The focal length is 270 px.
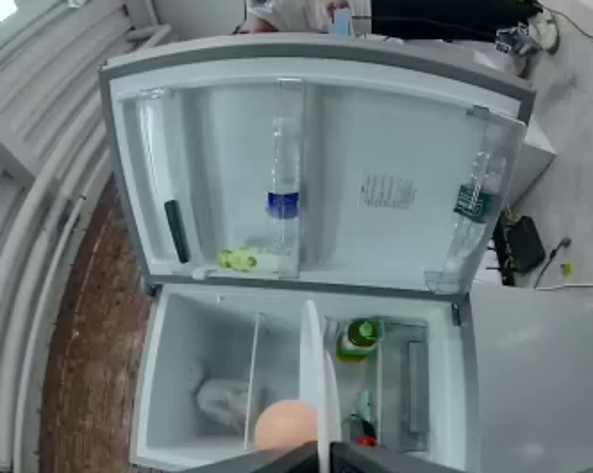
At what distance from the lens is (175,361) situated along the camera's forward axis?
680 mm

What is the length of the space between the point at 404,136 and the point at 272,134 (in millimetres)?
229

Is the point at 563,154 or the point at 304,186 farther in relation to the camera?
the point at 563,154

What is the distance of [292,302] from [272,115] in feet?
1.503

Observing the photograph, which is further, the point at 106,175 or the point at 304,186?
the point at 106,175

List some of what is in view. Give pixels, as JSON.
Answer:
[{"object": "egg", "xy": [281, 423]}, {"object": "plate", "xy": [322, 372]}]

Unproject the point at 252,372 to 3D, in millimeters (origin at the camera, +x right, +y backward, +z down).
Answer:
(-137, -712, 384)

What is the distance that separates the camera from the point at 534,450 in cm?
35.1

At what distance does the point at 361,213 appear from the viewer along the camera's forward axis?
538 mm

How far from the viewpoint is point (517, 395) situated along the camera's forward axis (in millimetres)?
431

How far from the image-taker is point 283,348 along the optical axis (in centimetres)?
99.5

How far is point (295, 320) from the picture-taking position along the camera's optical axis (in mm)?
842

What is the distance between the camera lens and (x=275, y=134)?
0.444 metres

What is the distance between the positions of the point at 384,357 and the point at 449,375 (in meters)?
0.193

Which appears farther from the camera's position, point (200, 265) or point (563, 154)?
point (563, 154)

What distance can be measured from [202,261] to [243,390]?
0.485 metres

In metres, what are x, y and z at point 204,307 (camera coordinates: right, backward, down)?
(-0.290, -0.808, 0.210)

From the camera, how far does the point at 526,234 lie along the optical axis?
3.653 ft
